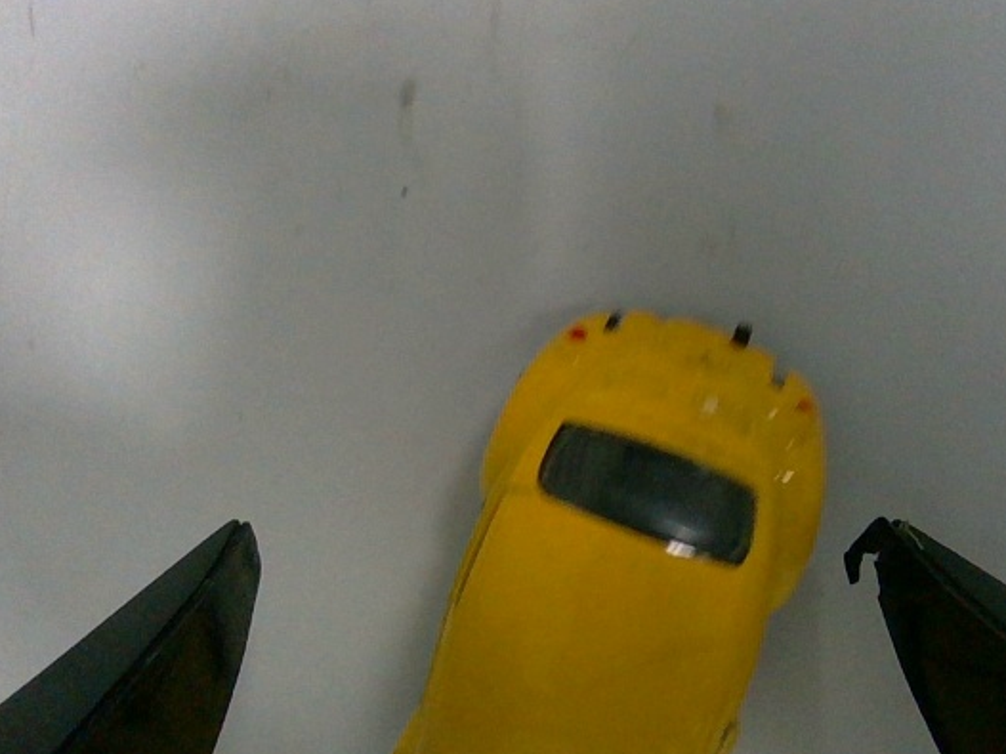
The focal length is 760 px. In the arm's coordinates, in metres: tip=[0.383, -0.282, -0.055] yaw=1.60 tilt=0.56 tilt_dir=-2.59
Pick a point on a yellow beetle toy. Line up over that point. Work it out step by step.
Yellow beetle toy: pixel (638, 623)
Where the gripper would land: (550, 526)
Offset right in the image: about 0.013 m
Offset up in the image: about -0.006 m
Image right, in the arm's axes = (cos(yaw), sin(yaw)) = (cos(1.60), sin(1.60)) = (-0.029, 1.000)
Image up, in the arm's axes = (-sin(yaw), cos(yaw)) = (-1.000, -0.029)
Move = offset right * image right + offset up * image up = 0.013 * (-0.029, 1.000) + (-0.006) * (-1.000, -0.029) = (0.006, 0.013) m
New position = tip + move = (0.383, -0.282) + (0.006, 0.013) = (0.389, -0.269) m
Length of the move = sqrt(0.006^2 + 0.013^2) = 0.014 m
Lined up before the move (within 0.02 m)? 0.014 < 0.02, so yes
